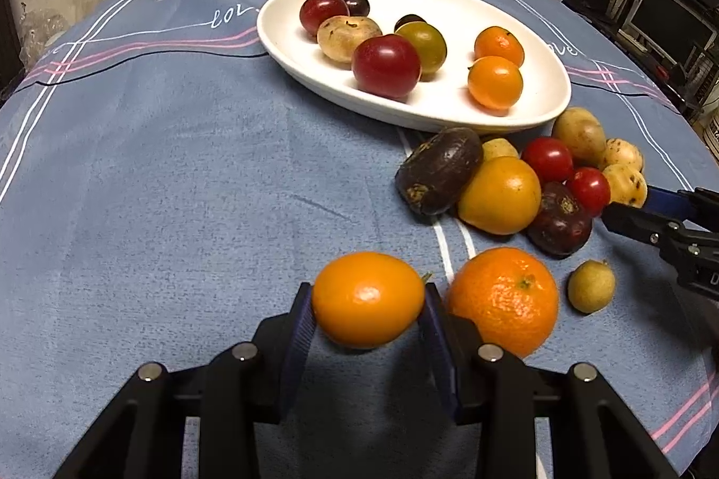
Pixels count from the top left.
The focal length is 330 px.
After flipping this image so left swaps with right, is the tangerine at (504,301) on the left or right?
left
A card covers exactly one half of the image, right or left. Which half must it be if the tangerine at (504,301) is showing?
left
